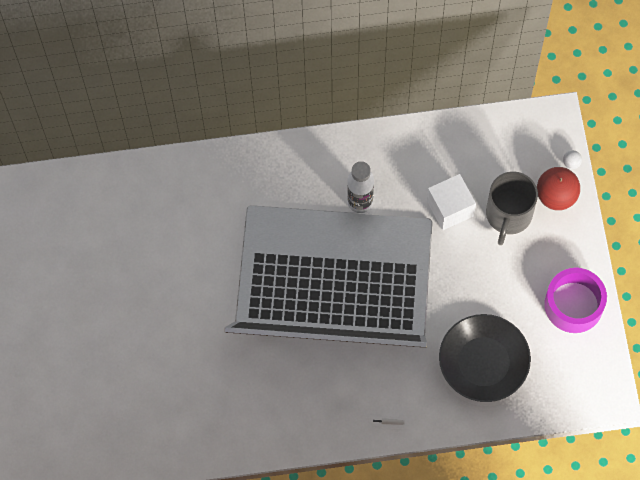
the depth at the mug located at <511, 203> (metres)? Leave out the unit.
3.13
Tell me how far into the scene the ball located at <572, 159> sits, measured from the camera. Give it in metres. Leave out the unit.
3.13
closer to camera: the surface at <198, 189> or the surface at <340, 103>?
surface at <198, 189>
Give me the range from the camera to the plate located at <484, 358>. Give it in metres. Leave out the unit.
3.04
